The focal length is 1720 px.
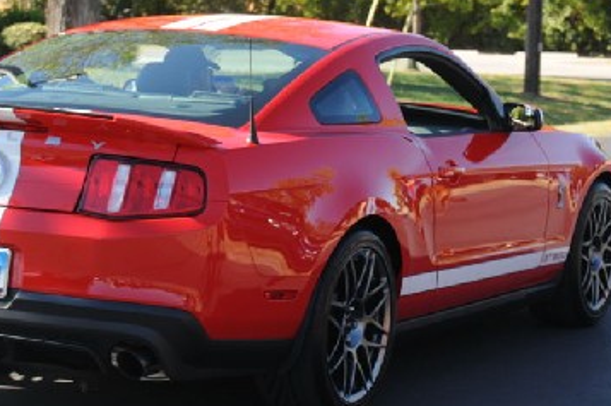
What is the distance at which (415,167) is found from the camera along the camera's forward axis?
23.6 ft

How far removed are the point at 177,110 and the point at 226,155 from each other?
0.63 meters

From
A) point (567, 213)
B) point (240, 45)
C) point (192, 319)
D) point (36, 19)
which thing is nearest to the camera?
point (192, 319)

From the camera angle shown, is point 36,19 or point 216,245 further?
point 36,19

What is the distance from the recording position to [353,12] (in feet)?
138

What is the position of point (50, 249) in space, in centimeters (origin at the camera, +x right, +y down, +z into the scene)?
(-89, 16, 595)

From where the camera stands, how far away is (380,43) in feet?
24.3

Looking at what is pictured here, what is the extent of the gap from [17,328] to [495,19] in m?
43.9

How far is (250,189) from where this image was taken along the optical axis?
20.1 feet

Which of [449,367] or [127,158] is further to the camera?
[449,367]

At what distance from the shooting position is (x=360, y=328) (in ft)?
22.4

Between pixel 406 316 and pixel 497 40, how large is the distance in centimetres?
4504

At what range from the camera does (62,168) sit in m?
6.03

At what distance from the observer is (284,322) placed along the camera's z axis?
6300 millimetres

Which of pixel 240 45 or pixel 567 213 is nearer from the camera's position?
pixel 240 45

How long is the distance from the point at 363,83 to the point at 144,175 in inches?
59.4

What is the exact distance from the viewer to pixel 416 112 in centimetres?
899

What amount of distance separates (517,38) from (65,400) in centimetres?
4478

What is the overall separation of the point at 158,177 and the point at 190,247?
0.90ft

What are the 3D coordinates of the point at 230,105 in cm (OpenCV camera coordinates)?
(-29, -38, 667)

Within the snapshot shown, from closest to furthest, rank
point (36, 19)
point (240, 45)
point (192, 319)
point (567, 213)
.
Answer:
point (192, 319), point (240, 45), point (567, 213), point (36, 19)

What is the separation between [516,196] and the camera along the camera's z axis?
322 inches

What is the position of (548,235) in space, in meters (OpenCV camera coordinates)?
(1.20, 0.16, 8.55)
